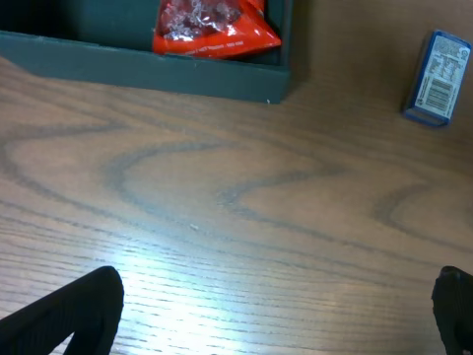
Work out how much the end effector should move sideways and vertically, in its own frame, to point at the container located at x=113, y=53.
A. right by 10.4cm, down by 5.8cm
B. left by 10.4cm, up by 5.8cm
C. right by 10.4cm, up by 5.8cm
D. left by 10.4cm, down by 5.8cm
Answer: B
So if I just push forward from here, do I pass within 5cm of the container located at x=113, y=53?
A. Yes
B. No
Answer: B
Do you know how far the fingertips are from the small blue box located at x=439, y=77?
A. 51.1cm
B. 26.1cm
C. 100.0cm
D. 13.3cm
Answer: B
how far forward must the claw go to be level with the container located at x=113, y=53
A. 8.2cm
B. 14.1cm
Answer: B
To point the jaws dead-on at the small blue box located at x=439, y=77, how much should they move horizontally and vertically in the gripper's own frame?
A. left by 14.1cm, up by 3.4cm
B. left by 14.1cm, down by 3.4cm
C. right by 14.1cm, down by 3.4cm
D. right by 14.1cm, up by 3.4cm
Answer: D
